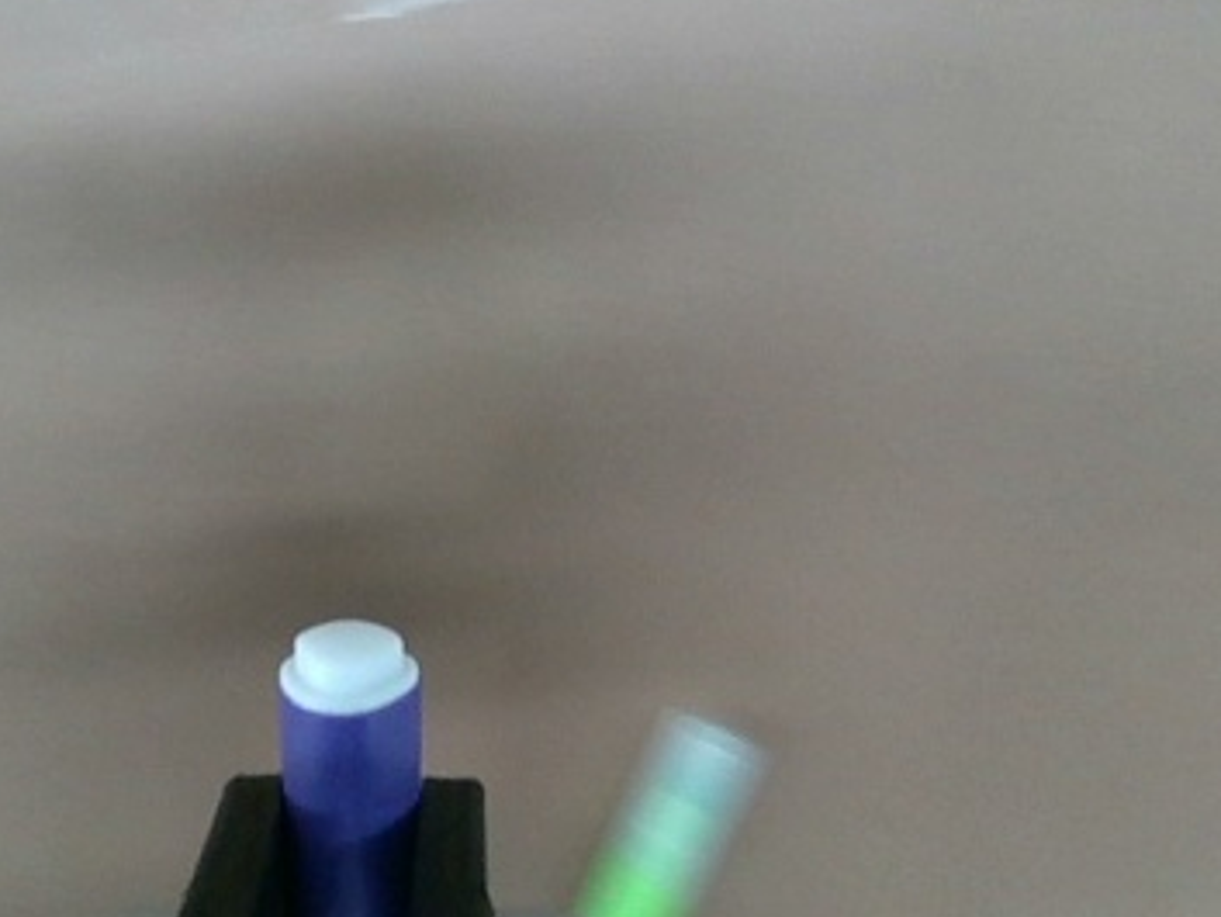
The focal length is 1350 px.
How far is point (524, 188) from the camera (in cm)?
25.5
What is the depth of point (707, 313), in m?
0.263
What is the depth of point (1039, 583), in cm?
28.2
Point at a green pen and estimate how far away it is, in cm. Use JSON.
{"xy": [672, 842], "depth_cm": 29.1}
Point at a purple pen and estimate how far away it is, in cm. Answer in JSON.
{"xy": [347, 766], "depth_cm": 14.6}
